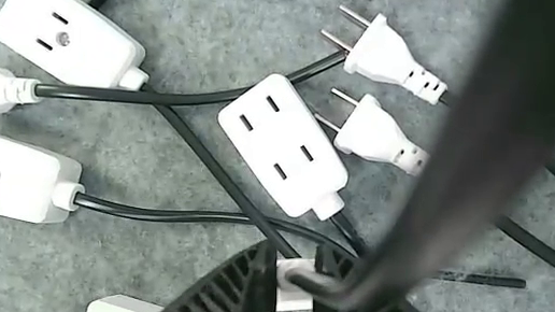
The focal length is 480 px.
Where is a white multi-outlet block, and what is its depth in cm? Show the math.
Pixel: (270, 126)
Endpoints: (246, 91), (332, 214)
Apparent span = √((332 − 246)² + (214 − 91)²) = 150 px
Physical span ≈ 5.7 cm
Depth = focal length × physical span ÷ apparent span = 480 × 5.7 ÷ 150 = 18.2 cm
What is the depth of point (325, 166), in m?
0.18
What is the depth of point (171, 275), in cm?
20.5
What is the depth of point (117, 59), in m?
0.19
